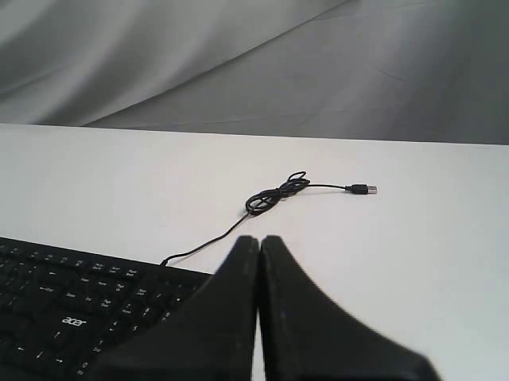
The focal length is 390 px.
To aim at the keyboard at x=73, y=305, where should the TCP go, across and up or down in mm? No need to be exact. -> left 157 millimetres, down 154 millimetres
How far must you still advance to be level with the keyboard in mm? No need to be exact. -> roughly 185 millimetres
